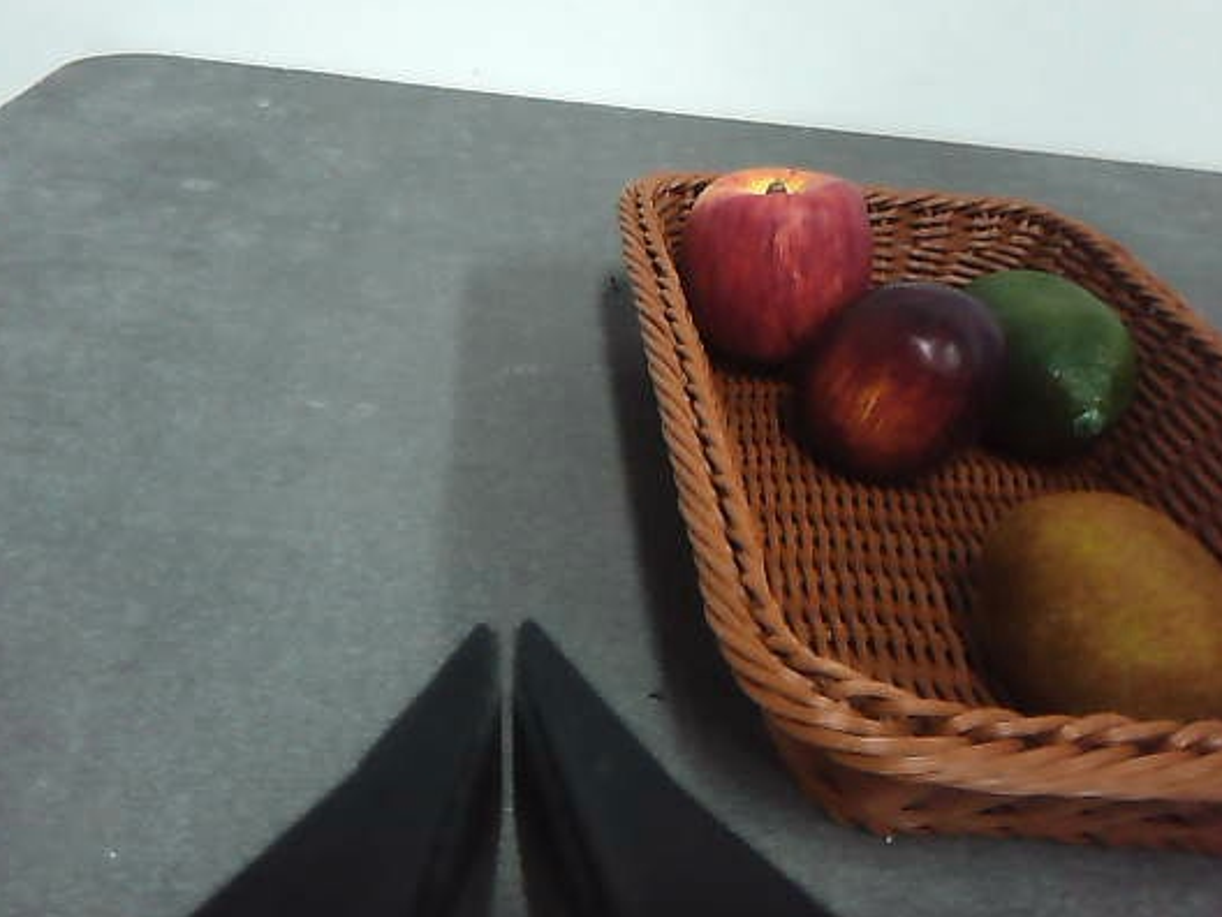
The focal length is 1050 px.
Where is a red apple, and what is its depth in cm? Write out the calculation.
Location: (776, 248)
Edge pixels: (776, 170), (776, 362)
Size in the image = 362 - 170 = 192 px
Actual size ≈ 6.9 cm
Distance = focal length × actual size / size in the image = 1050 × 6.9 / 192 = 37.7 cm
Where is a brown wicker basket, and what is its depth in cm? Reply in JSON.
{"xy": [832, 575], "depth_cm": 30.2}
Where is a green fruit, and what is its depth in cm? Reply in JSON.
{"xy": [1070, 348], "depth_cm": 33.8}
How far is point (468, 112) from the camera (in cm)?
66.0
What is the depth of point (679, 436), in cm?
26.6
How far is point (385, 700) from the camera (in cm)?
26.0
